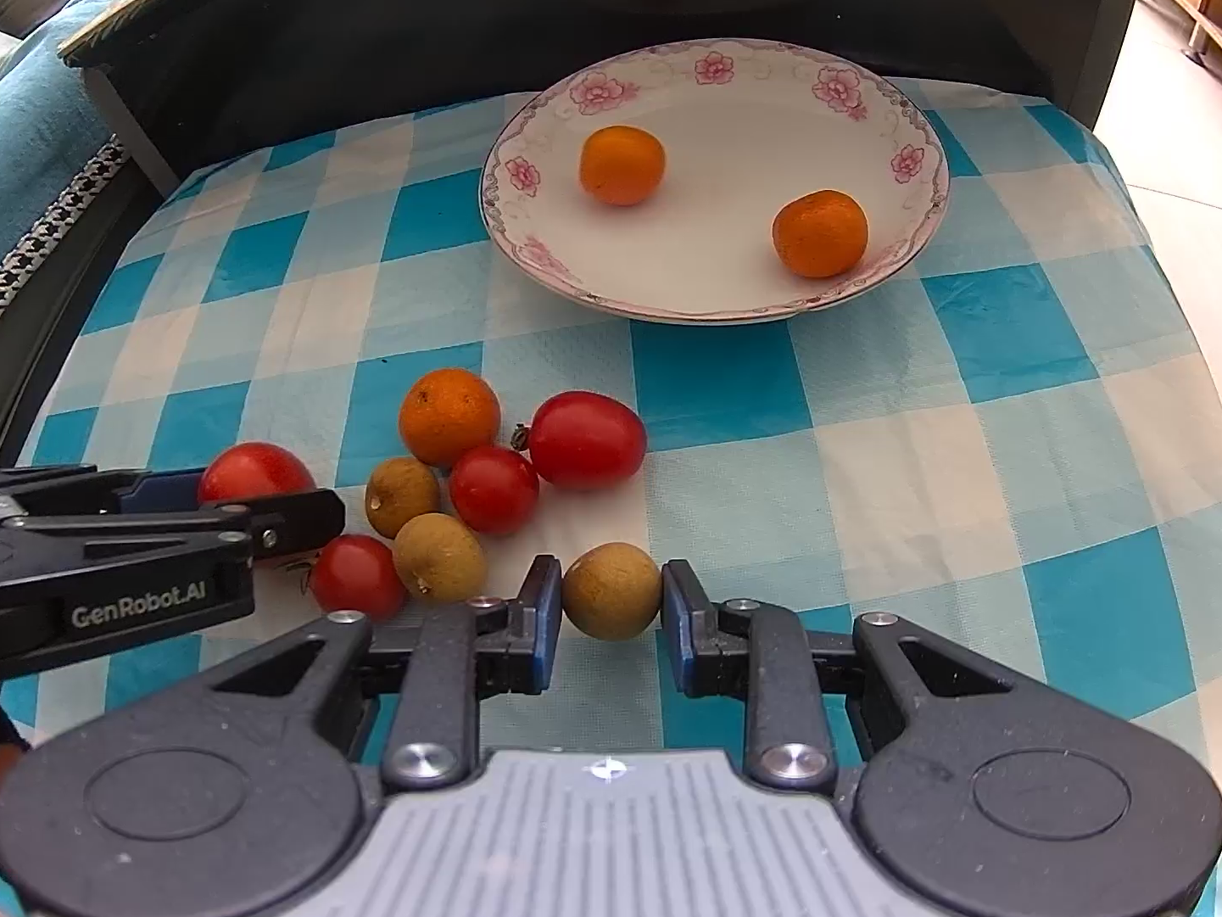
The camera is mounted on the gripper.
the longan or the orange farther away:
the orange
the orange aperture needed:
1.3 inches
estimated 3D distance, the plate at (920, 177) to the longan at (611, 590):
7.4 inches
